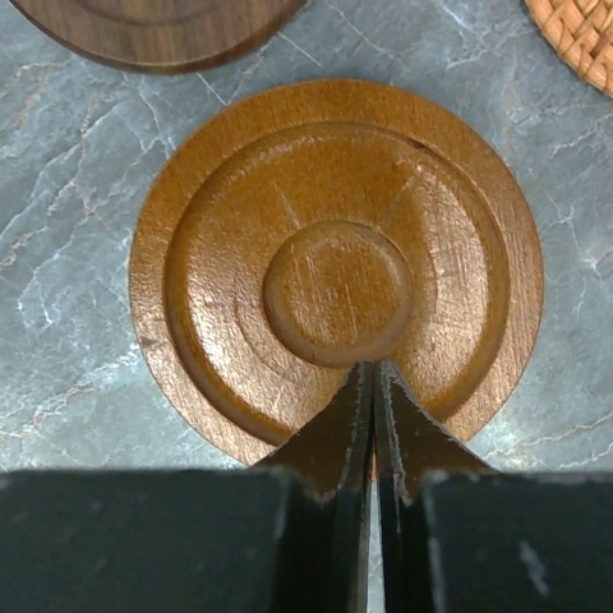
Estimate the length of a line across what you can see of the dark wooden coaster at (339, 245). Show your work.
Actual size ~ 10.8 cm
Edge pixels: (131, 288), (538, 244)
Size in the image = sqrt((538 - 131)**2 + (288 - 244)**2) = 409 px
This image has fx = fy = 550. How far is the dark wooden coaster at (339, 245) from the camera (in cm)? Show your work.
Depth = focal length * actual size / size in the image = 550 * 10.8 / 409 = 14.5 cm
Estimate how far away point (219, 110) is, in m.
0.145
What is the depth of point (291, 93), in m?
0.136
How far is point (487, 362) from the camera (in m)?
0.153
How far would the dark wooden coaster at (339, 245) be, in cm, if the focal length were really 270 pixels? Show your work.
Depth = focal length * actual size / size in the image = 270 * 10.8 / 409 = 7.1 cm
